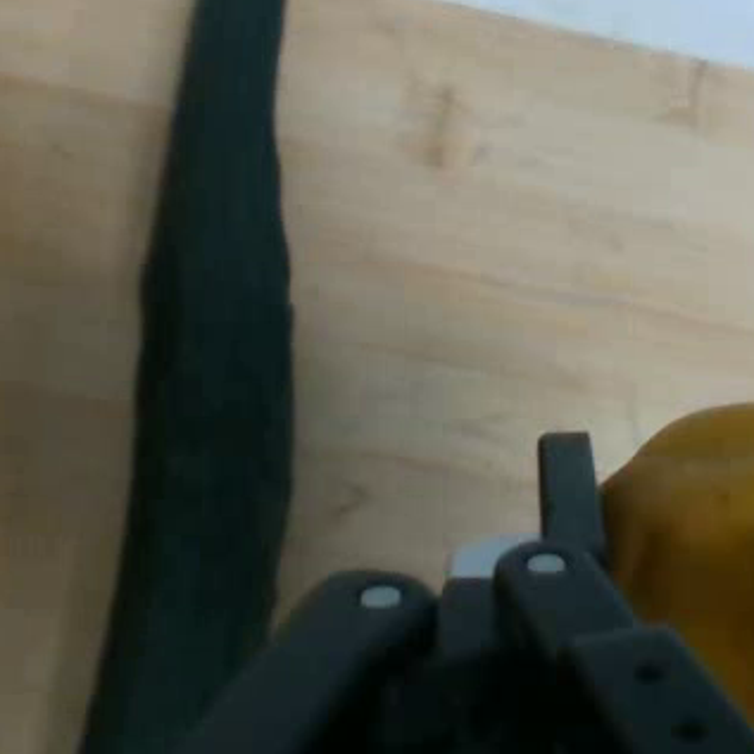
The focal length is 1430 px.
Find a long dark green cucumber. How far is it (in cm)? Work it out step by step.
Location: (210, 491)
Endpoints: (136, 386), (292, 408)
Span in pixels = √((292 - 136)² + (408 - 386)²) = 158 px
True span ≈ 3.7 cm
Distance from the camera = focal length × true span / span in pixels = 1430 × 3.7 / 158 = 33.5 cm
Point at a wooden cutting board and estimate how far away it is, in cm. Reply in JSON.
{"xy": [557, 229], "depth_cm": 36.0}
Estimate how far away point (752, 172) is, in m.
0.372
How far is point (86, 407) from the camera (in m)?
0.334
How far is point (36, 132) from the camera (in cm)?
34.5
